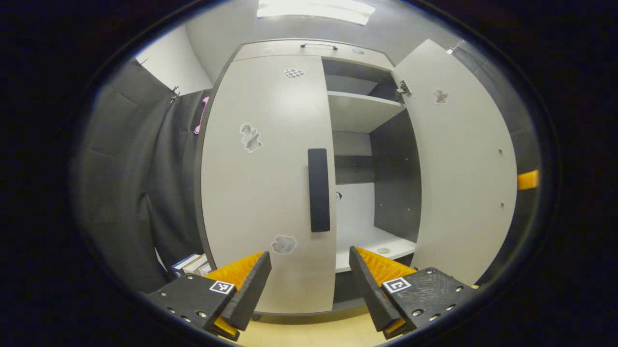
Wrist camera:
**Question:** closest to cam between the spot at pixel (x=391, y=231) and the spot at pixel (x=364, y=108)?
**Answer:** the spot at pixel (x=364, y=108)

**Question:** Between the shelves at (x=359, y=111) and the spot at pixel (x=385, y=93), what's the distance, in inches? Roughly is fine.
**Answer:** 6 in

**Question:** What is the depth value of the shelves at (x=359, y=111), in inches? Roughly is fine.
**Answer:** 16 in

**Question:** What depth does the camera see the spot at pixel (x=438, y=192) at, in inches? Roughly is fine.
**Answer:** 10 in

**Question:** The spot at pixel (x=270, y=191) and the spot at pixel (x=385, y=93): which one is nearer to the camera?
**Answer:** the spot at pixel (x=270, y=191)

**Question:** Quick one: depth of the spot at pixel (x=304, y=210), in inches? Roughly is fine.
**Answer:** 11 in

